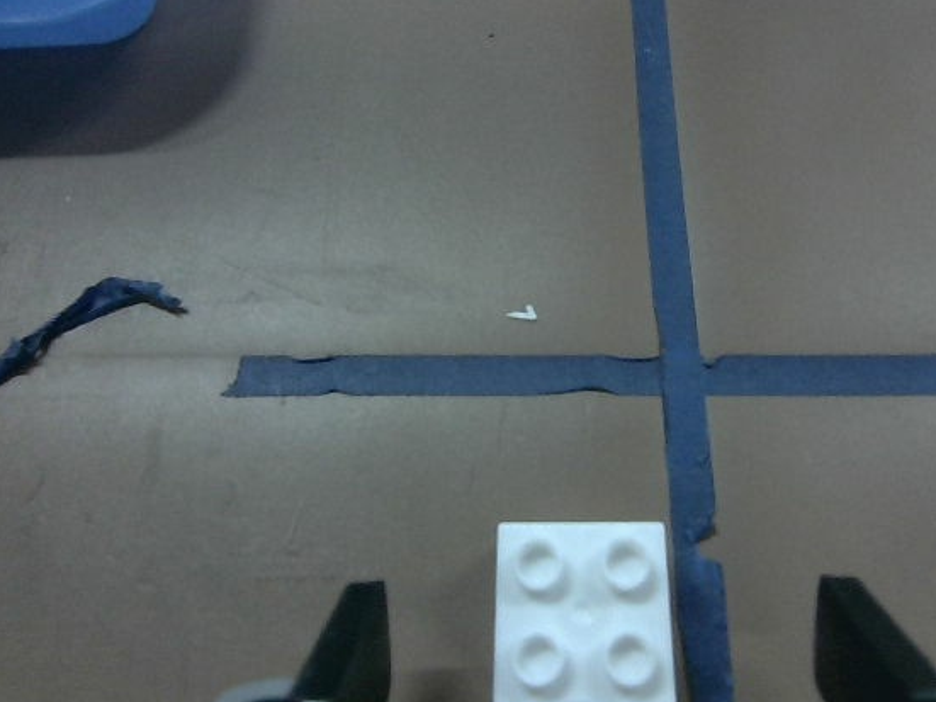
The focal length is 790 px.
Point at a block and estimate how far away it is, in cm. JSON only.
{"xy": [583, 626], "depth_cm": 14.4}
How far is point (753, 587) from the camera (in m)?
0.166
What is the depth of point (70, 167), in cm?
21.5
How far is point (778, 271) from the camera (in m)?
0.199
